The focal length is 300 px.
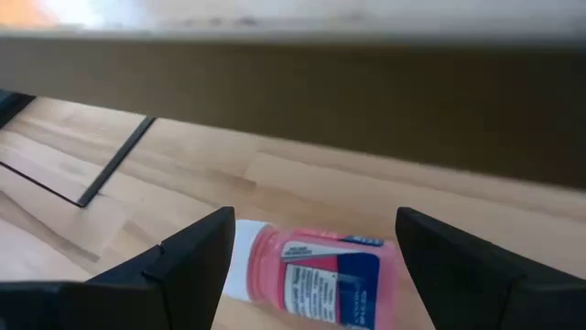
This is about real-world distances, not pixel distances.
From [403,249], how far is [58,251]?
0.787ft

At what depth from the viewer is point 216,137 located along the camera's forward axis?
24.0 centimetres

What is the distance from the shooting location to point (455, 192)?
16.4 cm

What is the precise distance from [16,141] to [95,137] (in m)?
0.114

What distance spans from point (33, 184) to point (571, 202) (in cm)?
39.2

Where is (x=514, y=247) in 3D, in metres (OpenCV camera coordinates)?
(0.107, 0.039, 0.142)

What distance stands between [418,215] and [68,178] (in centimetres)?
28.9

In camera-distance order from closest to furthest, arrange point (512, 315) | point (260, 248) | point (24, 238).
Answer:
point (512, 315) < point (260, 248) < point (24, 238)

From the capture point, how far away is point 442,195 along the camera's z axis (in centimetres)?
16.5

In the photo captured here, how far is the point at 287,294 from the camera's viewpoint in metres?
0.129

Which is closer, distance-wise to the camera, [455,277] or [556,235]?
[455,277]

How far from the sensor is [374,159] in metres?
0.189

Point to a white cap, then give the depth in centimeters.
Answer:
[242,260], 13.9 centimeters

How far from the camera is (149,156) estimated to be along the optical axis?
24.9 centimetres

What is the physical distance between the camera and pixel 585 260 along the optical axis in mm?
132

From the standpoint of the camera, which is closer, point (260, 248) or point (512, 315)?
point (512, 315)

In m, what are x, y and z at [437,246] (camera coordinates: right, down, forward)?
(0.041, 0.022, 0.082)

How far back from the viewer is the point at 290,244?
5.30 inches
